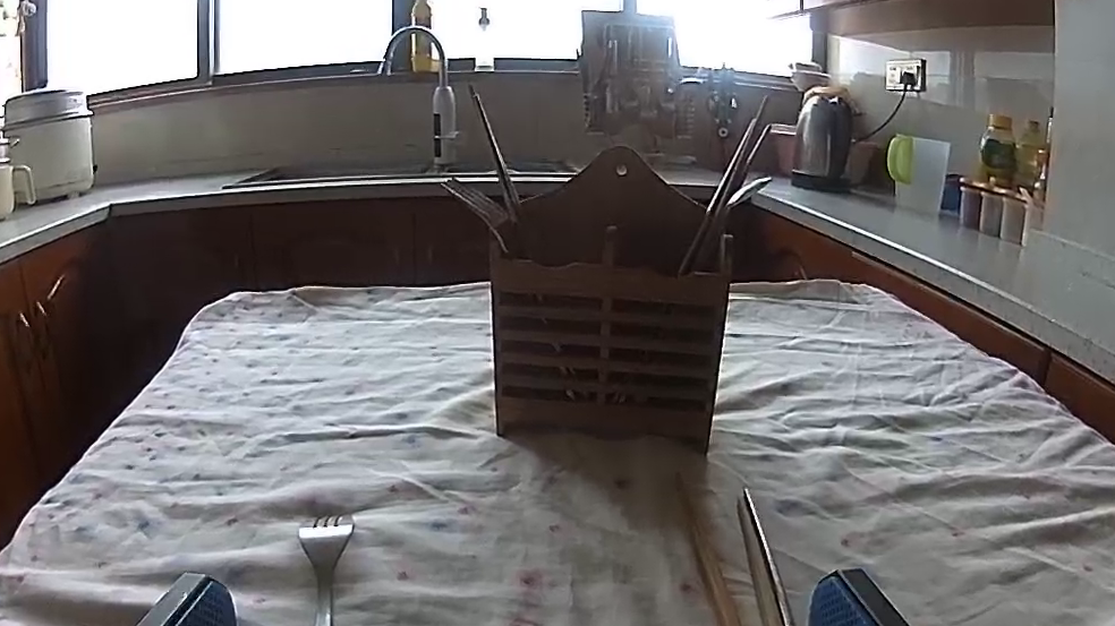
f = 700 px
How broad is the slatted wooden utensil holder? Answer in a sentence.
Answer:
For the slatted wooden utensil holder, the width is 0.144 m.
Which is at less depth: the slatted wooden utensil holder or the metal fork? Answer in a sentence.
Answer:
Between the slatted wooden utensil holder and the metal fork, the lens is nearest to the metal fork.
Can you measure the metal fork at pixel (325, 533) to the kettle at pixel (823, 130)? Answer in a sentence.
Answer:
As the crow flies, the metal fork at pixel (325, 533) to the kettle at pixel (823, 130) is 1.504 m.
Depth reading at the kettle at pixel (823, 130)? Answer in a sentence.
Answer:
Measured from the camera, the kettle at pixel (823, 130) is 1.431 m away.
